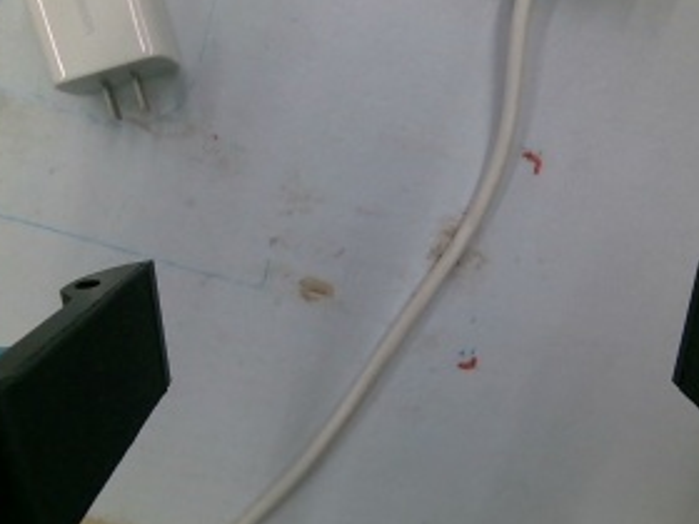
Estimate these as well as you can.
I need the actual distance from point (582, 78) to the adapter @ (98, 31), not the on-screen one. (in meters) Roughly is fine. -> 0.20 meters
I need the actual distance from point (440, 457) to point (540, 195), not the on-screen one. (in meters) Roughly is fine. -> 0.13 meters
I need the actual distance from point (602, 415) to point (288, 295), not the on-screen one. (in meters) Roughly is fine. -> 0.16 meters
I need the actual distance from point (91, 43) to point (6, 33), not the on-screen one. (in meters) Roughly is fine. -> 0.06 meters
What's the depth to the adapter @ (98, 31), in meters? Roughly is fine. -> 0.21 meters
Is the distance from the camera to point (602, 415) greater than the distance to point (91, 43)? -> Yes
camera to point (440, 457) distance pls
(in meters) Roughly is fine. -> 0.26 meters
